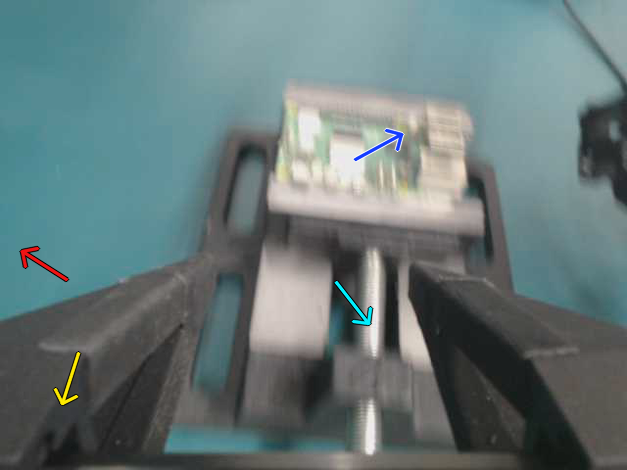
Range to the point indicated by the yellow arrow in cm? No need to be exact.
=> 9 centimetres.
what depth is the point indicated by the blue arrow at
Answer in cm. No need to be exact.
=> 33 centimetres.
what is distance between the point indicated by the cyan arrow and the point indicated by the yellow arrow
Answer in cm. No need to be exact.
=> 19 centimetres.
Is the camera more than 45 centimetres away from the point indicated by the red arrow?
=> No.
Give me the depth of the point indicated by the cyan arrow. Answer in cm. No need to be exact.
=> 27 centimetres.
